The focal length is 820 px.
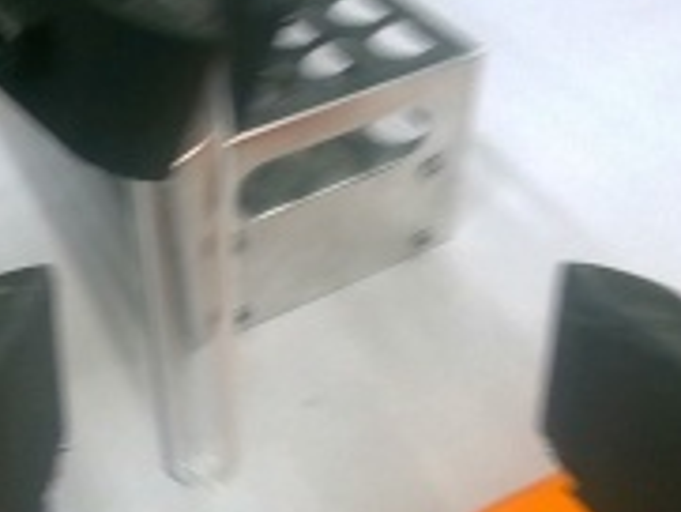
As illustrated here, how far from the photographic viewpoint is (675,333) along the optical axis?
0.279ft

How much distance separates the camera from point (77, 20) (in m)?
0.092

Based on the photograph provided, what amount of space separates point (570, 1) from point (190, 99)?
0.370 m

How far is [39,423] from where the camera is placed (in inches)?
3.44

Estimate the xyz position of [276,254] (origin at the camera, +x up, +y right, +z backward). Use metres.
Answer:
(0.000, -0.020, -0.254)

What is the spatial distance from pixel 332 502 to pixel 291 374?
0.047 metres

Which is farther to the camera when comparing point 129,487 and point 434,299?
point 434,299

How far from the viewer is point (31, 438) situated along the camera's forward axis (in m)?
0.084

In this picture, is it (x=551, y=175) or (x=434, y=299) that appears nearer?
(x=434, y=299)

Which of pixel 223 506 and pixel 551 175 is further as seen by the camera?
pixel 551 175

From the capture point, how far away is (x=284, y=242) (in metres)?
0.253

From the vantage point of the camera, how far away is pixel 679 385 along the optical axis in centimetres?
8.0

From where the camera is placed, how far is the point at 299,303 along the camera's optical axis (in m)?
0.274

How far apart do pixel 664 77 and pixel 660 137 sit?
46 mm

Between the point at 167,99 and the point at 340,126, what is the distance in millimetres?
145

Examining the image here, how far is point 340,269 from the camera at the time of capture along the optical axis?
0.275 metres

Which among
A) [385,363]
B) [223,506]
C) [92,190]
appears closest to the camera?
[223,506]

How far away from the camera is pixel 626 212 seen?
312mm

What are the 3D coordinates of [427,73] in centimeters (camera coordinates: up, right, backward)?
(5.2, 2.4, -24.5)

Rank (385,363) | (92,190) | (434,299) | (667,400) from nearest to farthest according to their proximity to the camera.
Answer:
(667,400) < (385,363) < (434,299) < (92,190)

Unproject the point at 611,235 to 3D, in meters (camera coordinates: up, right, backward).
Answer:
(0.006, 0.094, -0.303)

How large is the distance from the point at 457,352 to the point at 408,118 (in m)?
0.074

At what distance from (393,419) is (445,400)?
0.058 feet
